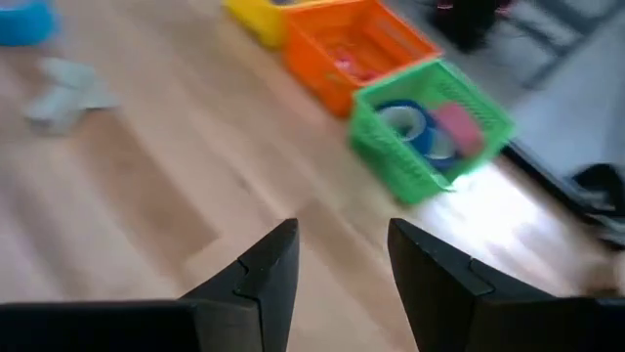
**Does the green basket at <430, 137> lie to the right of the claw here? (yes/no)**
yes

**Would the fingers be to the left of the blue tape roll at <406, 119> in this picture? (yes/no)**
yes

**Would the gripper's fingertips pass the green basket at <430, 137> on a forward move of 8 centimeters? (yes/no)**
no

